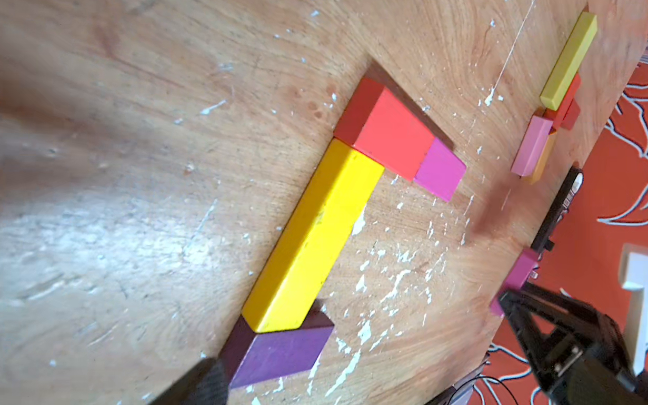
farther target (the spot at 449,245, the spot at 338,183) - The spot at 449,245.
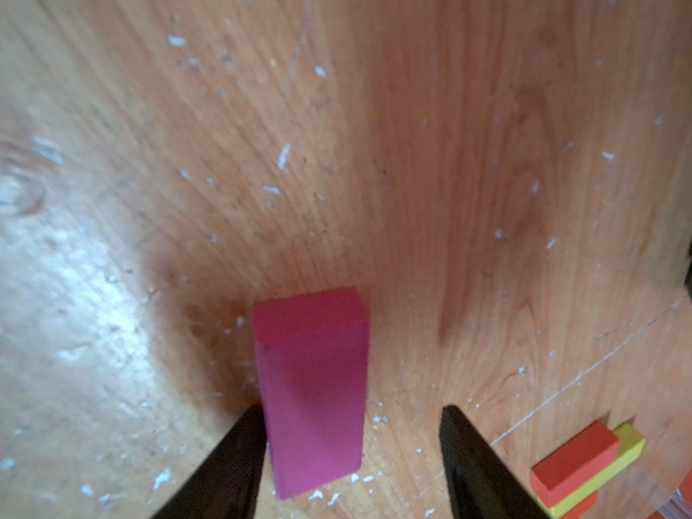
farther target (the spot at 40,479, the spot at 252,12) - The spot at 40,479.
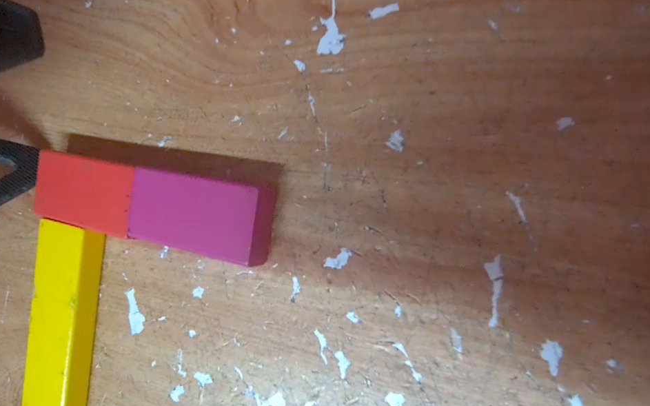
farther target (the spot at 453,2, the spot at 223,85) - The spot at 223,85.
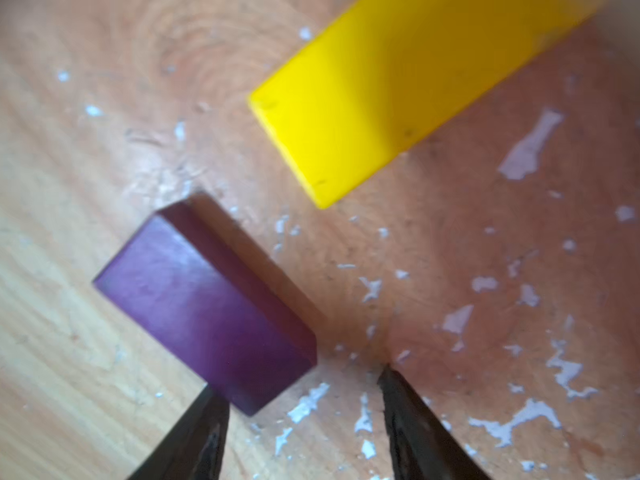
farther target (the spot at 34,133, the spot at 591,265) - The spot at 591,265.
